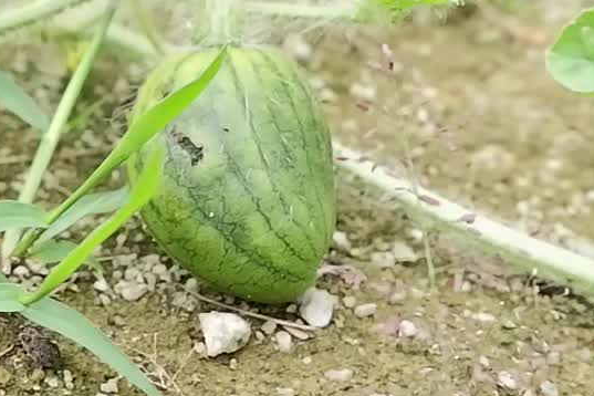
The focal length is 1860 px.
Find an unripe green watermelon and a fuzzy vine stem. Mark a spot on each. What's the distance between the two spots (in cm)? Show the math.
Unripe green watermelon: at (243, 174), depth ≈ 50.3 cm
Fuzzy vine stem: at (58, 129), depth ≈ 53.8 cm
Difference across the image ≈ 5.2 cm
Depth difference = 53.8 - 50.3 = 3.5 cm
Straight-line distance = sqrt(difference across the image^2 + depth difference^2) = sqrt(5.2^2 + 3.5^2) = 6.3 cm
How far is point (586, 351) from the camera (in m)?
0.526
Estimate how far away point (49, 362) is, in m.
0.500
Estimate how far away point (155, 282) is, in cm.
53.3
